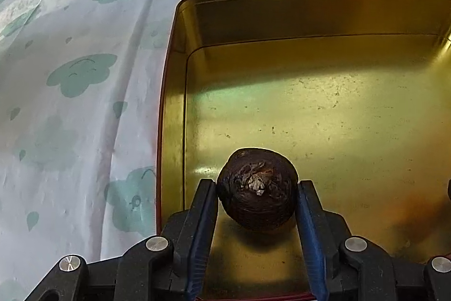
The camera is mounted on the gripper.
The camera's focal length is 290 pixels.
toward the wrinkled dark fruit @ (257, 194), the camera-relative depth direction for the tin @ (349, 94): closer
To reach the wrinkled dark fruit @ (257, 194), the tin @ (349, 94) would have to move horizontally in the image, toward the left.
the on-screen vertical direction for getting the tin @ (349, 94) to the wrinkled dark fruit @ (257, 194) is down
